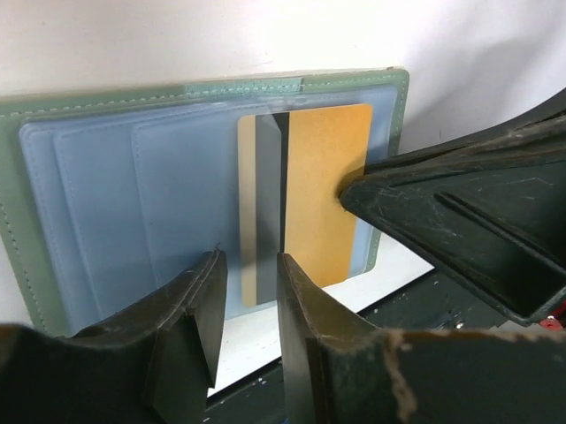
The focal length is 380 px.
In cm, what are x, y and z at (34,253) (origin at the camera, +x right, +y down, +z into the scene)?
(-7.7, 1.3, 11.4)

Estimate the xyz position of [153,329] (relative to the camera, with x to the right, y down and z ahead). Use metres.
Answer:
(-0.025, 0.022, 0.071)

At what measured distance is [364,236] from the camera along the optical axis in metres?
0.191

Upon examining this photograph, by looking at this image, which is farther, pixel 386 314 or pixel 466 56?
pixel 386 314

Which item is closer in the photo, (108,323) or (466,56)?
(108,323)

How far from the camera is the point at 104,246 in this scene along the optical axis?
0.121 metres

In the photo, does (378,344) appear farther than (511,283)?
No

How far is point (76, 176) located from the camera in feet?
0.353

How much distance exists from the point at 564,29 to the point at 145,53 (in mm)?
229

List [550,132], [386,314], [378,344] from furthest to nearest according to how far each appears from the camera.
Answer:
[386,314]
[550,132]
[378,344]

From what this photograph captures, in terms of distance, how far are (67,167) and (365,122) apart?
109 mm

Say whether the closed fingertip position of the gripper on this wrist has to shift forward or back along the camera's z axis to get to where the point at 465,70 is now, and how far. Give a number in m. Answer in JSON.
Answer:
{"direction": "forward", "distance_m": 0.041}

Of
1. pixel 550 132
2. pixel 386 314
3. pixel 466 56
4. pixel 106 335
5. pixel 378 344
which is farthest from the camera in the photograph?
pixel 386 314

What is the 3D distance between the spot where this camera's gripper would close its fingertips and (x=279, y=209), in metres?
0.023

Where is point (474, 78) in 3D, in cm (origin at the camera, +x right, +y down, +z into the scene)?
(9.5, -6.7, 19.6)

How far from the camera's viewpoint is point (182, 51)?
11.4 cm

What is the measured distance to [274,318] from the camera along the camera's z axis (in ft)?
0.649

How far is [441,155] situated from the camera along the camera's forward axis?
0.489 feet

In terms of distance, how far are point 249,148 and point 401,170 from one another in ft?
0.187

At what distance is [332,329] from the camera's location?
7.5 cm

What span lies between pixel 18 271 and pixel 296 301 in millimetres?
89

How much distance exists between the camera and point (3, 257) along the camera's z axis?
0.112 metres

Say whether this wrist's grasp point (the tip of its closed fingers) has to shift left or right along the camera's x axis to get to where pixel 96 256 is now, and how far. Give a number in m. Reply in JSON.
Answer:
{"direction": "left", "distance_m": 0.047}

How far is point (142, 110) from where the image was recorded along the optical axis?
0.370 feet

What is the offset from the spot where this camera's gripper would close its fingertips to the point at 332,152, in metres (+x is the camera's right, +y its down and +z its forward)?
(0.033, -0.042, 0.004)

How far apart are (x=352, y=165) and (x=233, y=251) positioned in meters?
0.060

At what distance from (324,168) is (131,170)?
0.074 meters
